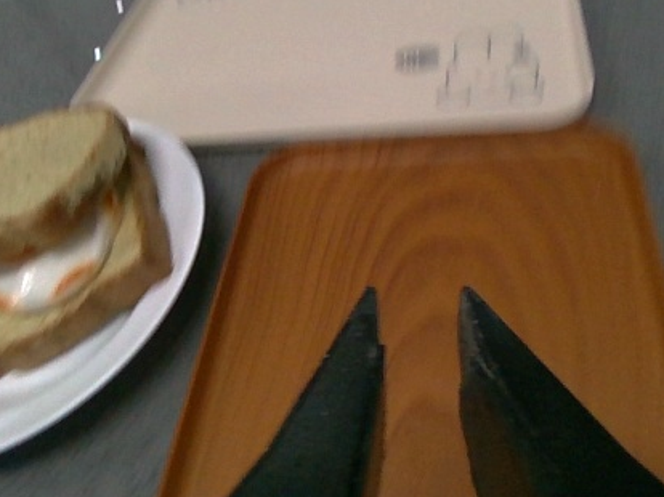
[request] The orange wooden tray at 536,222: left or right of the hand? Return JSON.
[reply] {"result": "right"}
